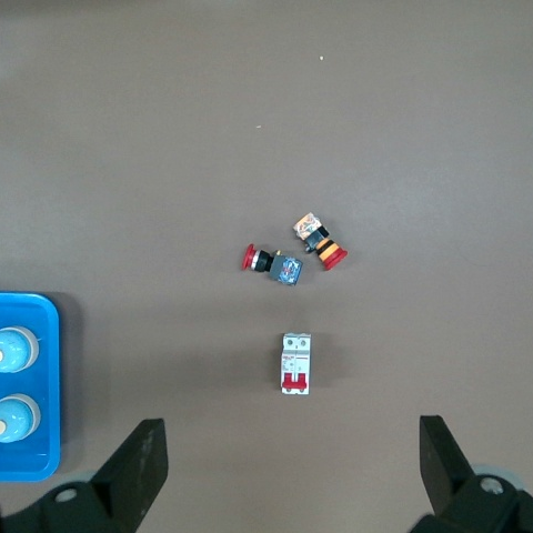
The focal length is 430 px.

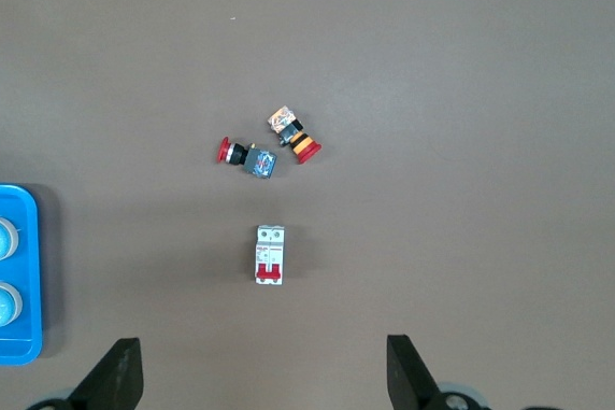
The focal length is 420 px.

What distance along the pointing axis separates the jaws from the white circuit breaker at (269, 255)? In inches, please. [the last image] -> 14.7
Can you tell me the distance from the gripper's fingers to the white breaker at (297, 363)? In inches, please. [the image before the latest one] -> 15.3
